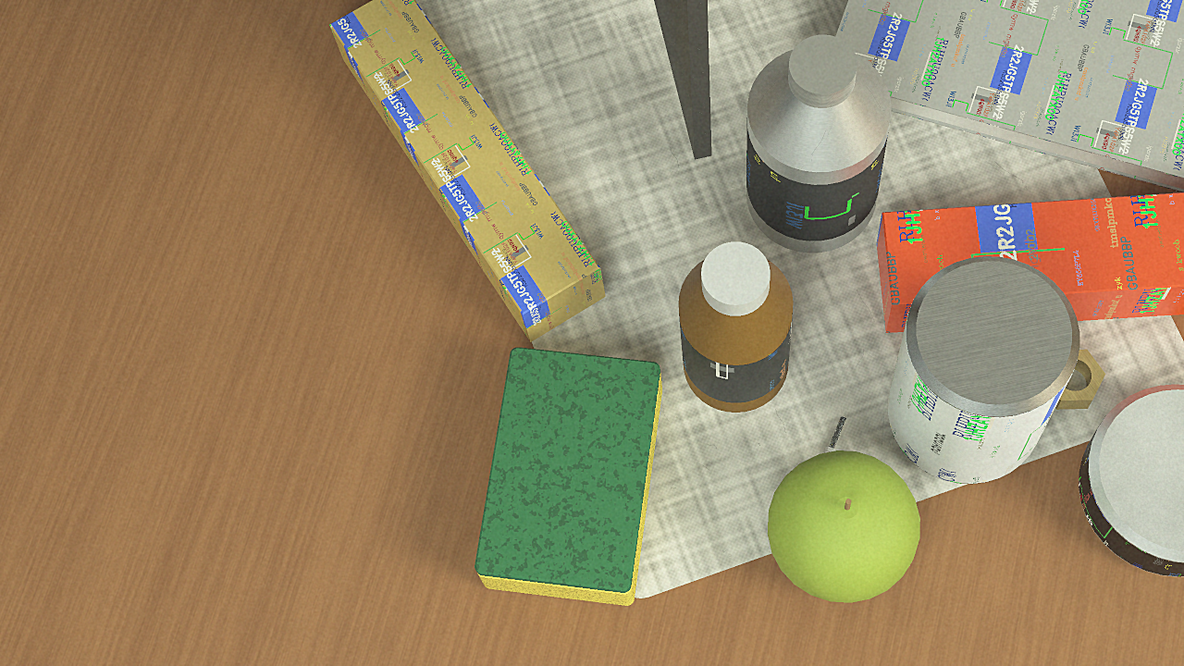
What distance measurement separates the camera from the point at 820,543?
0.808 meters

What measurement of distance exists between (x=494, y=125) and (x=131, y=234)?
0.662 feet

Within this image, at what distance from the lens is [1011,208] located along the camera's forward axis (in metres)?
0.881

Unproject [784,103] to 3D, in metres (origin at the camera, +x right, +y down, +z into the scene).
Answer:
(0.087, -0.104, 0.828)

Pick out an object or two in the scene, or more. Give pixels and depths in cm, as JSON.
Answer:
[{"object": "bottle", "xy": [735, 328], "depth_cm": 81.1}, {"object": "can", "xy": [980, 368], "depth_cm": 77.9}]

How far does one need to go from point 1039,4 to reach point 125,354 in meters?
0.502

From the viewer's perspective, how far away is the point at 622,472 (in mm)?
854

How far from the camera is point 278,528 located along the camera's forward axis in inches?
35.11

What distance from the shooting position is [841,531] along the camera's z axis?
806 mm

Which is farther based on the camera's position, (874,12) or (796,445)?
(874,12)

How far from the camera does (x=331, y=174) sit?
3.146ft

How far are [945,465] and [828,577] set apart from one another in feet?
0.279

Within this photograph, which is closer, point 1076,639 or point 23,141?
point 1076,639

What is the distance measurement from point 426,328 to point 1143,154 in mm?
369

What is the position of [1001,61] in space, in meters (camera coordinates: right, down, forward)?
(0.209, -0.139, 0.936)

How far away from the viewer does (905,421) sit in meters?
0.845

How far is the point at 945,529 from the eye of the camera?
867mm
